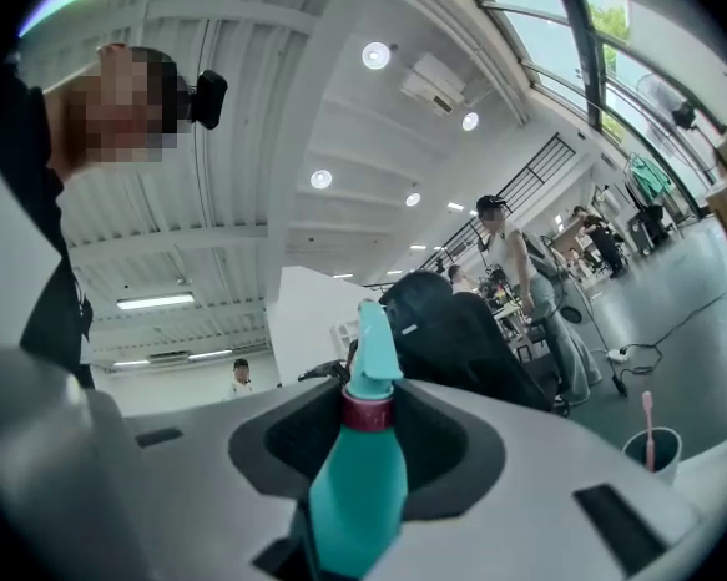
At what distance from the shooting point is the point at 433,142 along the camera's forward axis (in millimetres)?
4062

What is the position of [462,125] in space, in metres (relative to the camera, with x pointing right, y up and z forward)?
(2.582, 4.367, 3.622)

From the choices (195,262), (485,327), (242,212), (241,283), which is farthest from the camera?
(241,283)

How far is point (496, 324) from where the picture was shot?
50.2cm

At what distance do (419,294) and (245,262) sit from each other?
2554mm

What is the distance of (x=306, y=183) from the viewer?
4034 millimetres

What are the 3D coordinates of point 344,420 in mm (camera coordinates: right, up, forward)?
(-11, -78, 100)

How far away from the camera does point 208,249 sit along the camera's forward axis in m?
1.90

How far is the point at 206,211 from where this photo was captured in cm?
147.6

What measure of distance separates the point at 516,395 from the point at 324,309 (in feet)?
11.92

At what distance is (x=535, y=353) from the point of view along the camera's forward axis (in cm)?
132.8

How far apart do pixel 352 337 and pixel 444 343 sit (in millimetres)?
3466

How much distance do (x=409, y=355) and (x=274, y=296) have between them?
276.9 cm

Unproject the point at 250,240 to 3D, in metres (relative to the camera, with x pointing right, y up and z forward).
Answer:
(-1.250, 0.550, 1.860)

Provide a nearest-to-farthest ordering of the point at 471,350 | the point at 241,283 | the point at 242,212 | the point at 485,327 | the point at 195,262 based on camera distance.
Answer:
1. the point at 485,327
2. the point at 471,350
3. the point at 242,212
4. the point at 195,262
5. the point at 241,283

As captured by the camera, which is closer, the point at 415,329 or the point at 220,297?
the point at 415,329

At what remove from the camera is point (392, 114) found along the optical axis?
3.19 meters

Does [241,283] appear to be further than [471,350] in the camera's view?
Yes

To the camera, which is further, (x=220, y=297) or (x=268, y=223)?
(x=220, y=297)

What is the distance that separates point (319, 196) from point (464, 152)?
174.16 inches

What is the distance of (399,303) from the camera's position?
0.67 meters

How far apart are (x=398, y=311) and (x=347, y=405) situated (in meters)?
0.59

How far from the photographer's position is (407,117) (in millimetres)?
3324
